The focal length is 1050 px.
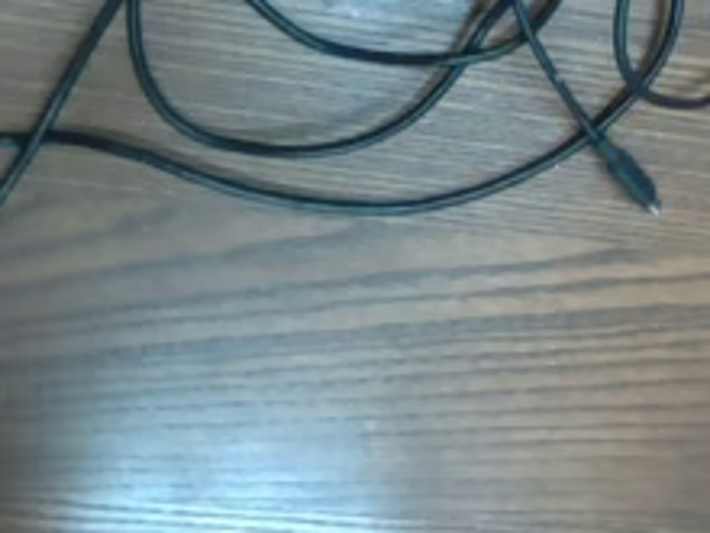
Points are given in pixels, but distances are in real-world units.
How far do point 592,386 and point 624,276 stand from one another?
0.047 metres

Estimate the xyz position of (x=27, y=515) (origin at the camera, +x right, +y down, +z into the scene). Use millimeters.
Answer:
(-129, 97, 422)

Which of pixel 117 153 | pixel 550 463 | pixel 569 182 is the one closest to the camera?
pixel 117 153

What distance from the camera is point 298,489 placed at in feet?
1.418

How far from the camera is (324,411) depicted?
0.425 metres

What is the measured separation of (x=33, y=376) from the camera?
408 millimetres

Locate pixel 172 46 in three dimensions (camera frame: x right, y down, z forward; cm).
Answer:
(-6.7, -8.1, 38.2)

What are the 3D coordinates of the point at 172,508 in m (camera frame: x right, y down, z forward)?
(-0.073, 0.095, 0.428)

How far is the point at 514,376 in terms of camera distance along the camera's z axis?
1.410ft

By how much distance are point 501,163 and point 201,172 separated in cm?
11.5

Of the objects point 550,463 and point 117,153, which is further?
point 550,463

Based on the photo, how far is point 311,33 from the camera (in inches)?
15.12

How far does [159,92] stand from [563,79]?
152 mm

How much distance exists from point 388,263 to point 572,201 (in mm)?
76

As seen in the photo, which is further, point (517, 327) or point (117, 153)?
point (517, 327)

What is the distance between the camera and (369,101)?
0.395 metres

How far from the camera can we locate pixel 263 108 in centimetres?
39.1

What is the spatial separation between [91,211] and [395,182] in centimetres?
11.5

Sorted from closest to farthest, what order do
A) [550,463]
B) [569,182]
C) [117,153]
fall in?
[117,153] < [569,182] < [550,463]

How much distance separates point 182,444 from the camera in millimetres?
422

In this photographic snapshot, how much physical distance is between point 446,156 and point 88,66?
0.139 m

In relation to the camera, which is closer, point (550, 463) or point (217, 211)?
point (217, 211)

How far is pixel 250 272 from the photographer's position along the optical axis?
40.7 centimetres
